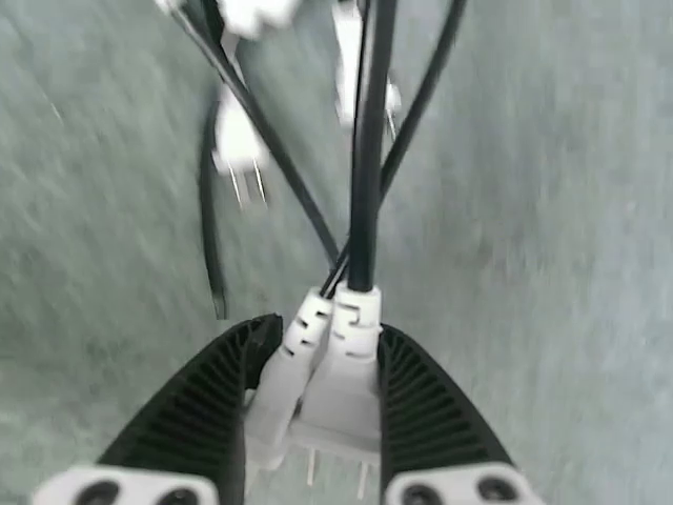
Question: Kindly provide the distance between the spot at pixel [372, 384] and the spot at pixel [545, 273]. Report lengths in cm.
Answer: 17.7 cm

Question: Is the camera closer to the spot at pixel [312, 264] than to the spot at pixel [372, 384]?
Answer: No

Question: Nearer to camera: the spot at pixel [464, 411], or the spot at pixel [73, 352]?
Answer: The spot at pixel [464, 411]

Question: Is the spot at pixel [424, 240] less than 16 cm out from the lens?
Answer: No

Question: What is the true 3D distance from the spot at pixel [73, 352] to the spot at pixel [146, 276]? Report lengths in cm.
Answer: 4.9 cm

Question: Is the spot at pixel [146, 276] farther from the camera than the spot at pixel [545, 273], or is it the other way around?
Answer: The spot at pixel [545, 273]

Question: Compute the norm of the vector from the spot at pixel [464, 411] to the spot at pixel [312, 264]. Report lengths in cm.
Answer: 13.8 cm

